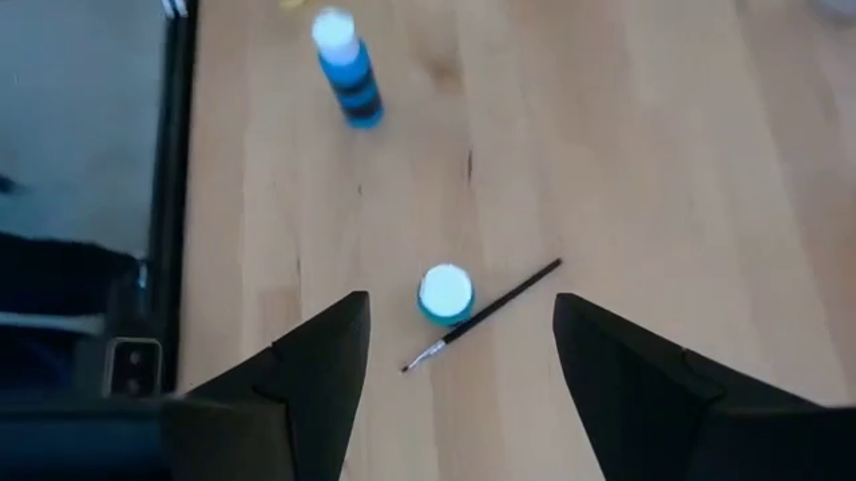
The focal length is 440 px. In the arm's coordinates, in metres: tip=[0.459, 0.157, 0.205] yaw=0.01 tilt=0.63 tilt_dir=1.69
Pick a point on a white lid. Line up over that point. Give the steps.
White lid: pixel (335, 31)
Going straight down, the gripper lands at: (465, 340)
Gap right in the image ≈ -0.076 m
Gap up in the image ≈ 0.183 m
Image right, in the arm's axes = (cos(yaw), sin(yaw)) = (cos(0.01), sin(0.01)) = (1.000, 0.010)
Image up, in the arm's axes = (-sin(yaw), cos(yaw)) = (-0.010, 1.000)
Move = gap right · image right + gap up · image up = -0.076 · (1.000, 0.010) + 0.183 · (-0.010, 1.000) = (-0.078, 0.182) m
Goal = tip + move = (0.459, 0.157) + (-0.078, 0.182) = (0.381, 0.339) m
Length of the move = √((-0.078)² + 0.182²) = 0.198 m
Lined up to begin with (within 0.02 m)? 0.198 ≥ 0.02, so no
